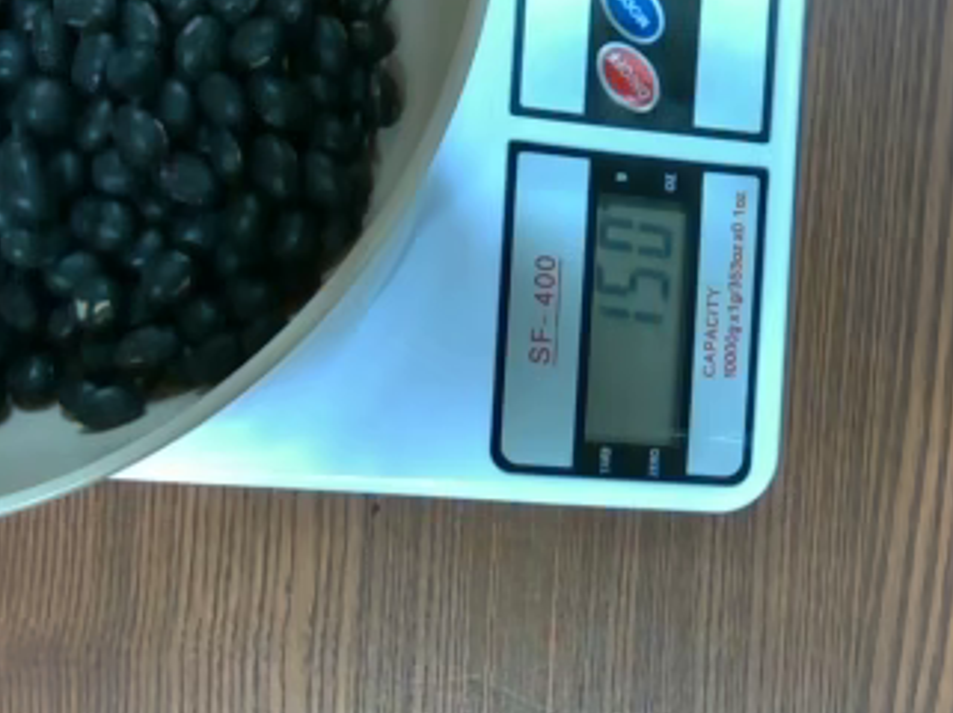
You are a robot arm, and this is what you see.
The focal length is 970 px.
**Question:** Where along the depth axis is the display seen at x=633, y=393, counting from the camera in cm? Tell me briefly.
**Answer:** The depth at the display seen at x=633, y=393 is 20 centimeters.

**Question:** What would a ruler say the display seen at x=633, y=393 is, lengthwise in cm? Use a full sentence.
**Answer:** Tip to tip, the display seen at x=633, y=393 measures about 5 centimeters.

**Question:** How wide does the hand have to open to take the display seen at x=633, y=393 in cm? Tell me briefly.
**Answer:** The display seen at x=633, y=393 has a width of 2 centimeters.

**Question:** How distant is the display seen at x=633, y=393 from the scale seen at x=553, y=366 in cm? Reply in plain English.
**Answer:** Straight-line distance, the scale seen at x=553, y=366 to the display seen at x=633, y=393: 2 centimeters.

